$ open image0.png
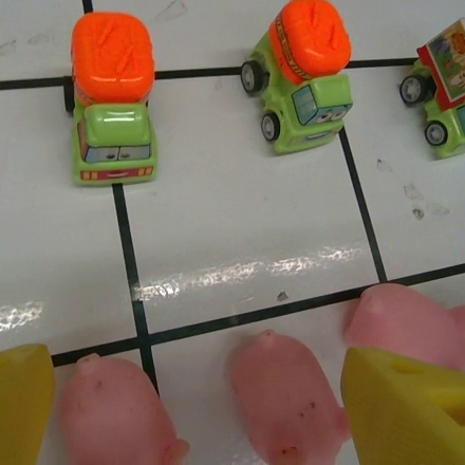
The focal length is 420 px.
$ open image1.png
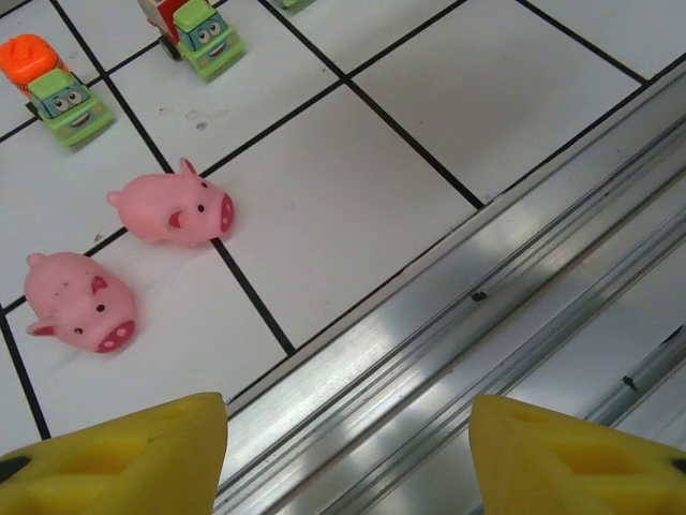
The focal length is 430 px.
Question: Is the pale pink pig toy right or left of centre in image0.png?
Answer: Right

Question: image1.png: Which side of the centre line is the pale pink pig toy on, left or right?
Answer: Left

